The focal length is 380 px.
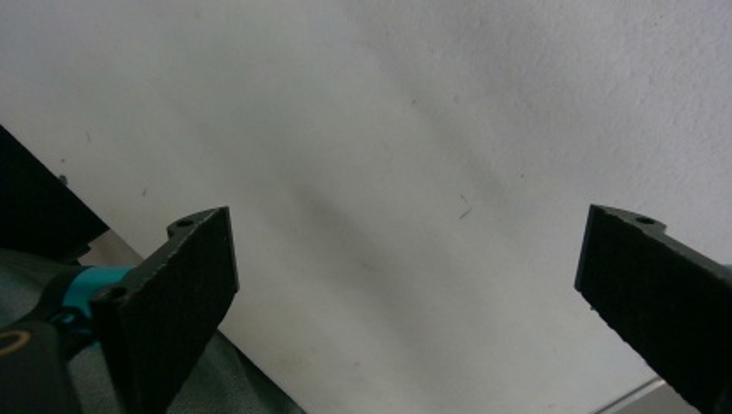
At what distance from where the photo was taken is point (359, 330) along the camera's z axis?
136 mm

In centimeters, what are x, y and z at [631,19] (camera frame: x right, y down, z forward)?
(8.0, -5.6, 11.2)

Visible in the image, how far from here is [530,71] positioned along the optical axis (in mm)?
115

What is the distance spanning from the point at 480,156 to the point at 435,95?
0.080 feet

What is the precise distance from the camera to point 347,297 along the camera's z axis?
133 mm

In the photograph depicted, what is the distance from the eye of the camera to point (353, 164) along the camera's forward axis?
12.1 cm

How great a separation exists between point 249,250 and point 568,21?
12.4 cm

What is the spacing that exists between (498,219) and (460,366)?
0.06m

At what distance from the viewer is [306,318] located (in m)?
0.14

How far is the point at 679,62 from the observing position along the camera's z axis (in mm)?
115

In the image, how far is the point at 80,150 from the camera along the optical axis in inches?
4.65

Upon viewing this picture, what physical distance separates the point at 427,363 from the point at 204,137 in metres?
0.11

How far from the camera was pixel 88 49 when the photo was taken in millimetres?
110

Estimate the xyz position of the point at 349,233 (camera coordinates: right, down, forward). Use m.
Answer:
(-0.005, 0.009, 0.127)

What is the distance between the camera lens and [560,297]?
0.441 ft

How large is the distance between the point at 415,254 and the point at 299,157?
5.1 centimetres

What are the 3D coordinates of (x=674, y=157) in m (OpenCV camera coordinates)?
(0.102, -0.016, 0.123)
